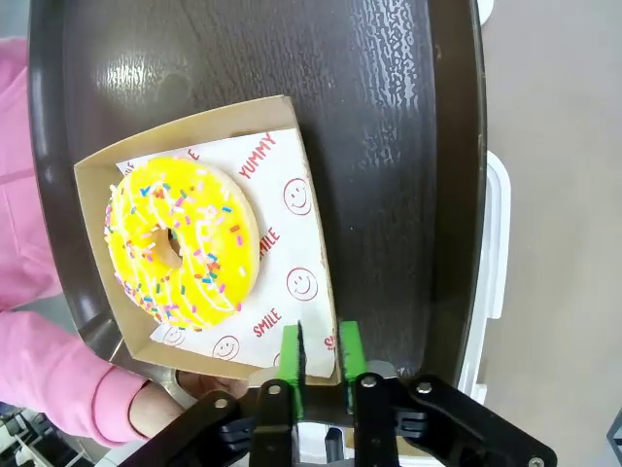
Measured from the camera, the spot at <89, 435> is 24 cm away.
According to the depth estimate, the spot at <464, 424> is 8 cm from the camera.
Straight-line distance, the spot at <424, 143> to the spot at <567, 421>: 49 cm.
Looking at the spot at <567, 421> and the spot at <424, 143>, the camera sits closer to the spot at <424, 143>.
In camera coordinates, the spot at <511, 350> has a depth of 36 cm.
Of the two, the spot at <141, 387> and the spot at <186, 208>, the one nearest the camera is the spot at <186, 208>.
